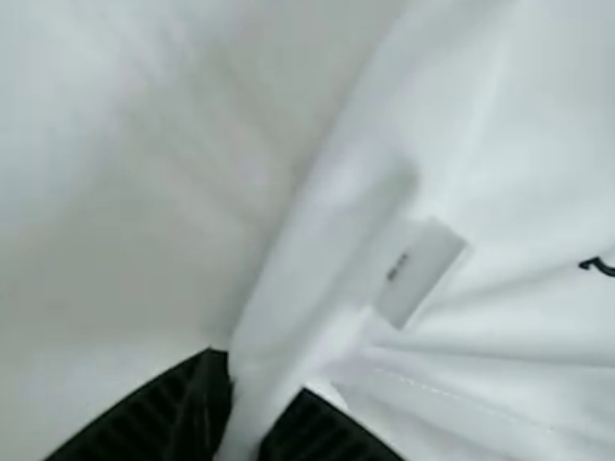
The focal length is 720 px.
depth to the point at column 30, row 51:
15cm
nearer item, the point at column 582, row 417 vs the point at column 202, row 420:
the point at column 202, row 420
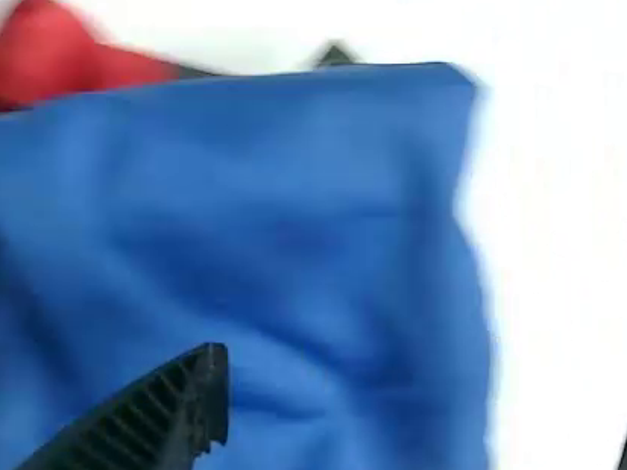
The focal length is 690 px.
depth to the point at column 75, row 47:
18cm
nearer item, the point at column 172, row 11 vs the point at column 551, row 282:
the point at column 172, row 11
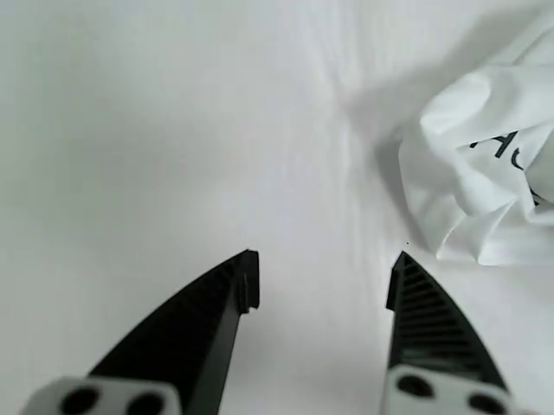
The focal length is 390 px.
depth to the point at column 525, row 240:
22cm
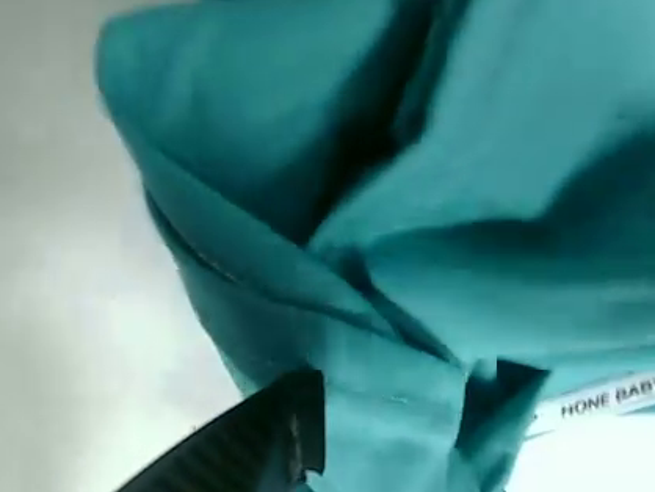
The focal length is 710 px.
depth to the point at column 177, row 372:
18cm
